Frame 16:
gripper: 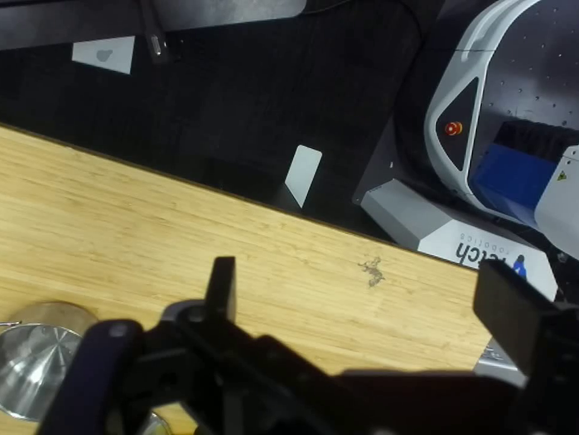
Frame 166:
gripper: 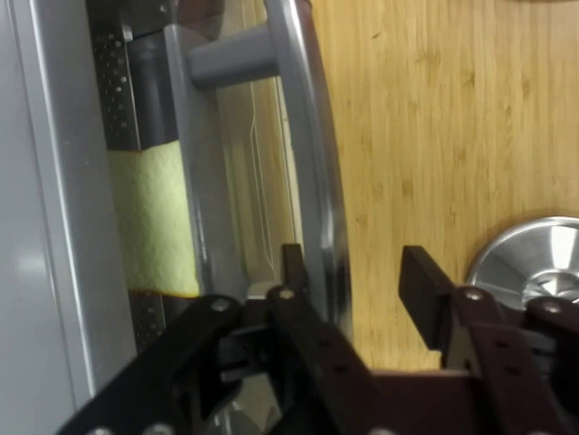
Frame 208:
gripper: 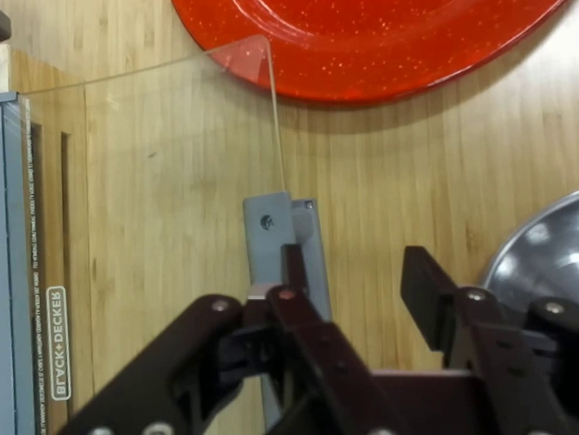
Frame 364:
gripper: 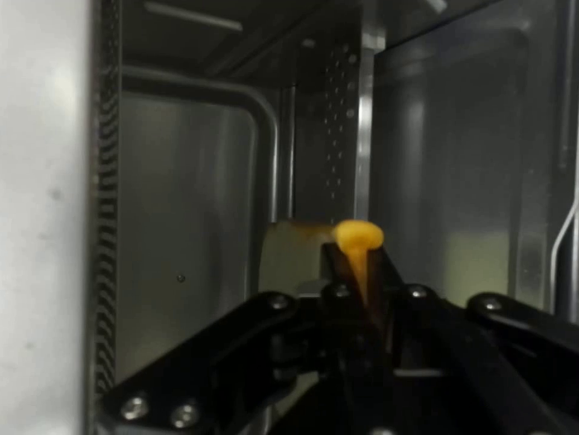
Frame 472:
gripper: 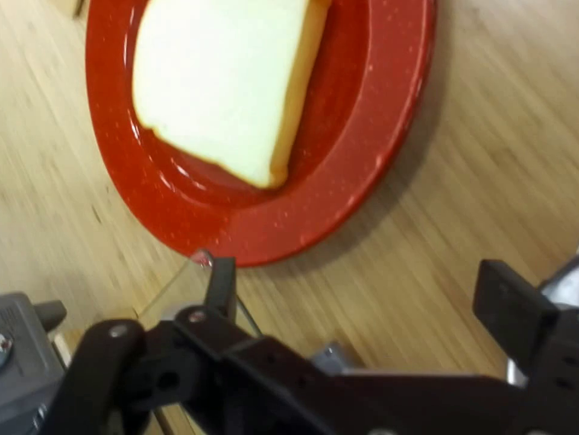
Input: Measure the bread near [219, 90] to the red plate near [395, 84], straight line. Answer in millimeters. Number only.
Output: 116
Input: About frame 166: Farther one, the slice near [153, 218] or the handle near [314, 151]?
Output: slice
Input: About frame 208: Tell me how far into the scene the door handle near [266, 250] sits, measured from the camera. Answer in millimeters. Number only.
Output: 206
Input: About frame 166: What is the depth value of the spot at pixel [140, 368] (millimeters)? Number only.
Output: 93
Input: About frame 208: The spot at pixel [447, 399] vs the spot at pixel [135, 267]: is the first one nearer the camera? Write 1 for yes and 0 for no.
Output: 1
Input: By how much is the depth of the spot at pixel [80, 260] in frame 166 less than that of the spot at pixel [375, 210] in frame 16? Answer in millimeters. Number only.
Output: 1132
